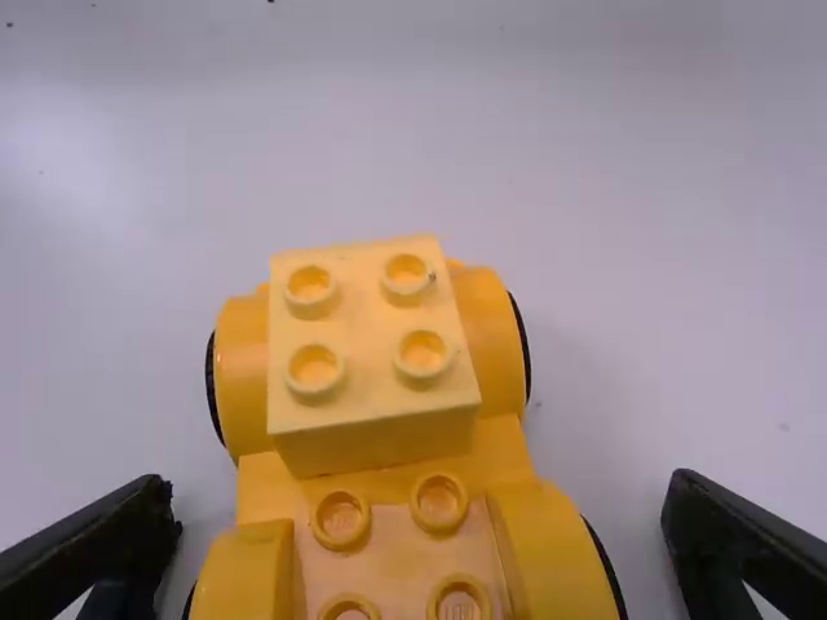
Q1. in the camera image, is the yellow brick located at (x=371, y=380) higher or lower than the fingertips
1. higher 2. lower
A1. 1

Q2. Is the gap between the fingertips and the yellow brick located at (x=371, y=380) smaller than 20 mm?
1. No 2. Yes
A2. 1

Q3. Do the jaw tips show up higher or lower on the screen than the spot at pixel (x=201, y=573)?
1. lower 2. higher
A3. 2

